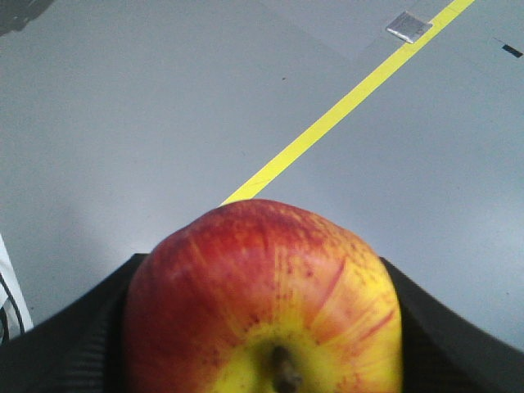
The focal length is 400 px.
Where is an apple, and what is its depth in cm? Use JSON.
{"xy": [263, 298], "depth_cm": 8.1}
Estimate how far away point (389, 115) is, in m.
1.340
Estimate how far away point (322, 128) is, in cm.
136.0
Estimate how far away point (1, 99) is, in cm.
163.8
